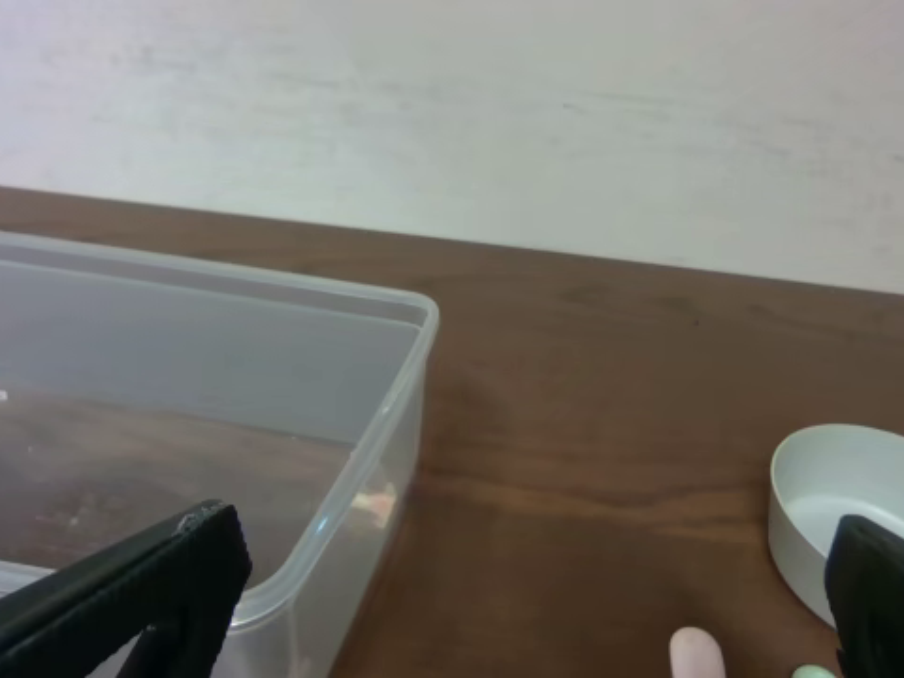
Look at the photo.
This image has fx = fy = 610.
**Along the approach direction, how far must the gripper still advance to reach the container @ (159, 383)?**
Around 24 cm

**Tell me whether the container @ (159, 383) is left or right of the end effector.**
Left

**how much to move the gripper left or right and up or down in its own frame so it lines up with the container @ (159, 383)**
22 cm to the left and 10 cm down

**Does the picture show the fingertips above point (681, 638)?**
Yes

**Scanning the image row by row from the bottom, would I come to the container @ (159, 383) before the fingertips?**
No

